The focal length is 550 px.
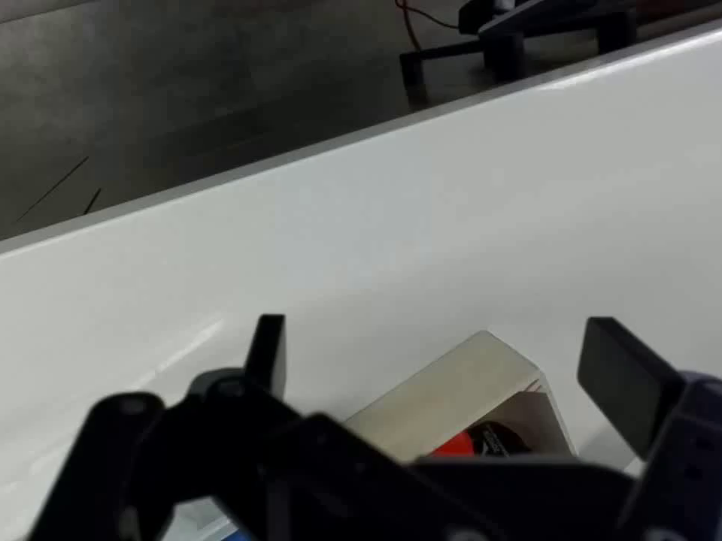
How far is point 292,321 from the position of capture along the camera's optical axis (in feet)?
1.12

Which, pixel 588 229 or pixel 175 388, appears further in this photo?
pixel 588 229

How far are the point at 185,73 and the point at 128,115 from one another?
0.487ft

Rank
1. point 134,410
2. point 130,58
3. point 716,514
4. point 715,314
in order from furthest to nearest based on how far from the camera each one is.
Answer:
1. point 130,58
2. point 715,314
3. point 134,410
4. point 716,514

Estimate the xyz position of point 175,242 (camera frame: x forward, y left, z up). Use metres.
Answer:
(0.304, 0.104, 0.016)

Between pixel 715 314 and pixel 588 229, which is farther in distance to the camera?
pixel 715 314

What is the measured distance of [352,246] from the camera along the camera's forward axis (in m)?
0.34

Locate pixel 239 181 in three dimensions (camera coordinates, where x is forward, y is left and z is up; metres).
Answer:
(0.308, 0.069, 0.050)

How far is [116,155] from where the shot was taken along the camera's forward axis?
3.723 feet

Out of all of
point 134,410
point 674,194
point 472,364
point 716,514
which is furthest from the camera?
point 674,194

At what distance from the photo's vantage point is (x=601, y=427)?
463 mm

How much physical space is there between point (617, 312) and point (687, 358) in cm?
9.3

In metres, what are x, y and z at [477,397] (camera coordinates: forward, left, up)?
(0.343, -0.071, -0.078)

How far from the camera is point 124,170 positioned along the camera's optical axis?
1.15 meters

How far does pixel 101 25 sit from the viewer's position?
1.06 meters

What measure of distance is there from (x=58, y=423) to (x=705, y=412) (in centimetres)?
31.9

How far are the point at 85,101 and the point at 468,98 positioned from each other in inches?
39.16

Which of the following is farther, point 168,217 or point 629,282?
point 629,282

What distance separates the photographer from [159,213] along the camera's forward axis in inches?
11.72

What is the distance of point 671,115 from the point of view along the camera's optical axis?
390 millimetres

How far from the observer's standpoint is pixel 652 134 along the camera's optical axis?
390mm

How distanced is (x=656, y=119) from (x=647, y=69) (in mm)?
35

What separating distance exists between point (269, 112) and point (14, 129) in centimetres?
51.5
